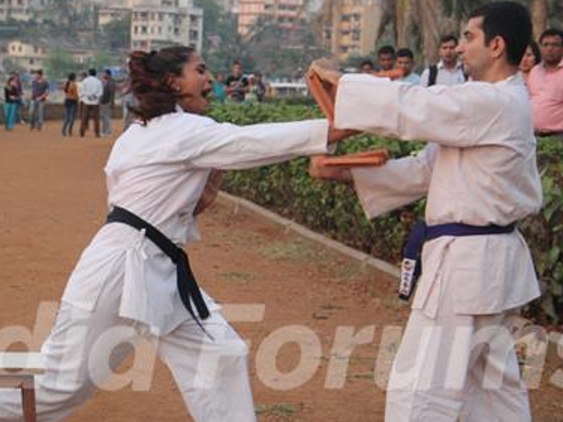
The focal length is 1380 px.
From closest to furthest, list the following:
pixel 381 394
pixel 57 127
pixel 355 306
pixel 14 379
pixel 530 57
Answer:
pixel 14 379 < pixel 381 394 < pixel 355 306 < pixel 530 57 < pixel 57 127

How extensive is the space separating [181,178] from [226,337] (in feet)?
2.23

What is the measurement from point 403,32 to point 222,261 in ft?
71.8

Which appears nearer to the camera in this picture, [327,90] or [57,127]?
[327,90]

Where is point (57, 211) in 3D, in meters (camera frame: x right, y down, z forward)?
(-2.56, 0.01, 15.78)

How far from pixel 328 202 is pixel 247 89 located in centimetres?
1831

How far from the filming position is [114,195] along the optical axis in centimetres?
551

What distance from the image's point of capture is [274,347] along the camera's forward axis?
8.71 m

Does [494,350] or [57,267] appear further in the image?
[57,267]

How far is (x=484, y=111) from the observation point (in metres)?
5.09

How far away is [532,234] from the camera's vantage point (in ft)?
30.5

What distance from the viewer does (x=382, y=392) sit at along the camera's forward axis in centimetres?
766

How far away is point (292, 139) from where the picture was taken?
17.1 feet

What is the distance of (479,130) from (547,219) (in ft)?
13.2

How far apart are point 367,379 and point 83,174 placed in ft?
46.4

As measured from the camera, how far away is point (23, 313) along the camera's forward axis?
9.48m

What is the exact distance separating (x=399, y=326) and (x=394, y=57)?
23.4ft

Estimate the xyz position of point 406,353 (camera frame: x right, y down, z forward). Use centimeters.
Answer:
(47, 54, 527)

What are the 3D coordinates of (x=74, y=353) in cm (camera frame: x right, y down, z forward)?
(-79, 55, 527)

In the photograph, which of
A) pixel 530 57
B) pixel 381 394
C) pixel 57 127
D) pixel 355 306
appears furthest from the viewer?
pixel 57 127

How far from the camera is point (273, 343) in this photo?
881cm

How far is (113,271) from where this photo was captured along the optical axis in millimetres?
5321

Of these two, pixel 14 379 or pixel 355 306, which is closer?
pixel 14 379
